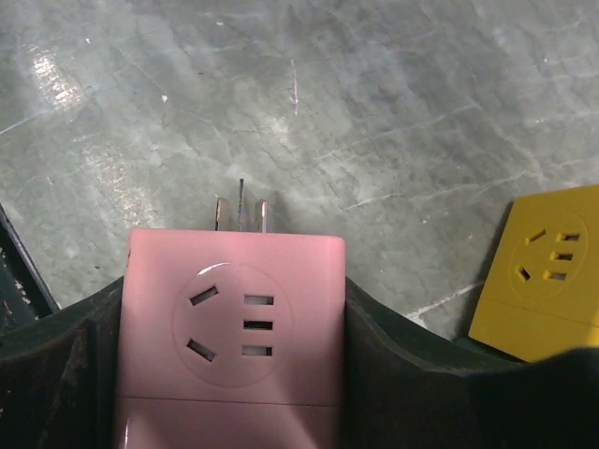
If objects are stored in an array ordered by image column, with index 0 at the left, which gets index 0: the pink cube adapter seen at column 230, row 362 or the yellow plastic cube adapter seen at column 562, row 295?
the pink cube adapter
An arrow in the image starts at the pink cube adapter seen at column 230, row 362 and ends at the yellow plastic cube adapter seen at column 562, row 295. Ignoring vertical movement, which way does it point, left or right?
right
